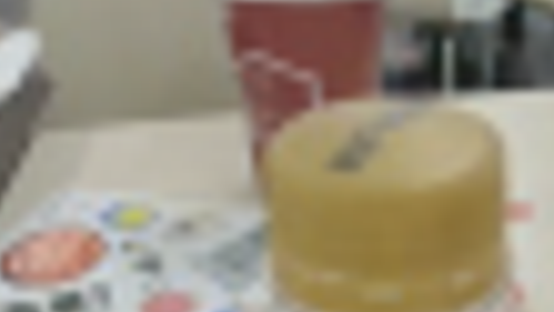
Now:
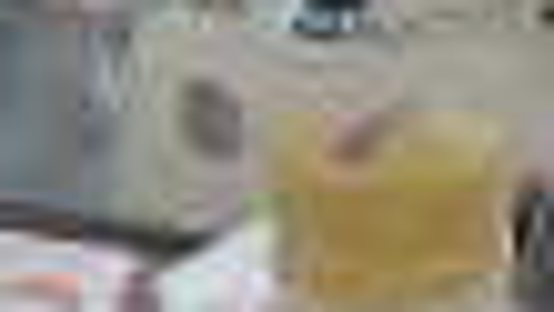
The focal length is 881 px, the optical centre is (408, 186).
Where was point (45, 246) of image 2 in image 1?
out of view
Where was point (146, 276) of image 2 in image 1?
out of view
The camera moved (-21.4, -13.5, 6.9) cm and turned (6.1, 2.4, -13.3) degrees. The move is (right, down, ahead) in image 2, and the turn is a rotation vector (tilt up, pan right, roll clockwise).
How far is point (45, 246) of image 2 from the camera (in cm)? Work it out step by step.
In image 1: out of view, so can't triangulate
Depth ≈ 51.0 cm
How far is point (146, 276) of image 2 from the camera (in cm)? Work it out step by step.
In image 1: out of view, so can't triangulate
Depth ≈ 50.8 cm
